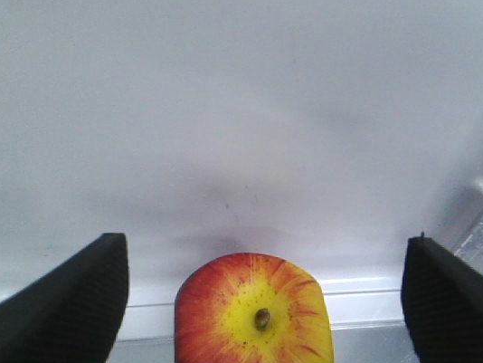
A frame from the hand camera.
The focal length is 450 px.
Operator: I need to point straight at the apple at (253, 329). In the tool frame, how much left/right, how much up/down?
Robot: 0.6 cm to the left and 5.8 cm down.
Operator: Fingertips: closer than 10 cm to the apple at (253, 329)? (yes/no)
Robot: Yes.
